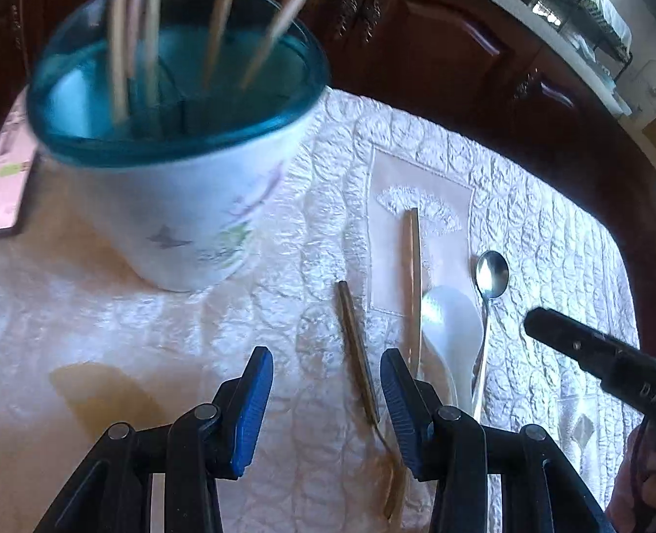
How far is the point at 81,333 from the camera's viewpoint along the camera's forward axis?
4.73 inches

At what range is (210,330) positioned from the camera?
14.8cm

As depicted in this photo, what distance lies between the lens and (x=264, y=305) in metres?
0.165

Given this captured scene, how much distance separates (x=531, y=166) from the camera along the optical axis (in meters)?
0.726

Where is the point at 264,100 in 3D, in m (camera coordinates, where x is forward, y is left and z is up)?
(0.107, 0.025, 0.068)

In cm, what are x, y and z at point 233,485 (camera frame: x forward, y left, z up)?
(11.0, 4.5, -10.4)

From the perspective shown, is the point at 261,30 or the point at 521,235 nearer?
the point at 261,30

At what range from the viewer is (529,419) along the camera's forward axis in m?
0.175

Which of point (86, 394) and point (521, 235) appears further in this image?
point (521, 235)

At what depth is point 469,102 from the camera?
1.909 feet

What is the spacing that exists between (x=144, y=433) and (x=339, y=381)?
0.353 feet

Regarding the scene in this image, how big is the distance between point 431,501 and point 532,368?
0.144 metres

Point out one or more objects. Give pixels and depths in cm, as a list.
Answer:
- brown fork (359, 353): 16.6 cm
- bench (86, 318): 12.5 cm
- floral cup (174, 162): 6.5 cm

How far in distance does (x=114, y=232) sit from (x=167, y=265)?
0.033 metres

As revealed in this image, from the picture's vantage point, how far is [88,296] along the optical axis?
5.17 inches

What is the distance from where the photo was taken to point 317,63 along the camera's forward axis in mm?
101

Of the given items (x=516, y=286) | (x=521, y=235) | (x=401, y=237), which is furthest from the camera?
(x=521, y=235)

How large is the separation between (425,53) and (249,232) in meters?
0.610
